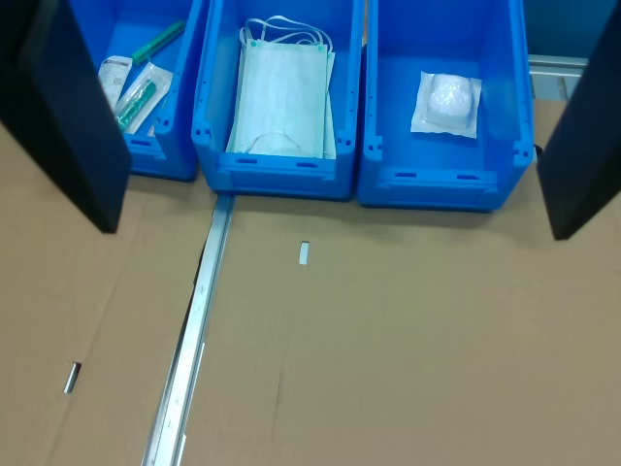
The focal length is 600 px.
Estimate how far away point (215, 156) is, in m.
0.577
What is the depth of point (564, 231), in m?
0.112
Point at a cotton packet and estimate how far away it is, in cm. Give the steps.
Position in the image: (449, 97)
Endpoints: (417, 101), (477, 108)
Apparent span = sqrt((477 - 417)^2 + (108 - 101)^2) = 60 px
Real span: about 6.6 cm
Depth = focal length * real span / apparent span = 600 * 6.6 / 60 = 66.0 cm
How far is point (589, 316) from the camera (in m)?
0.565
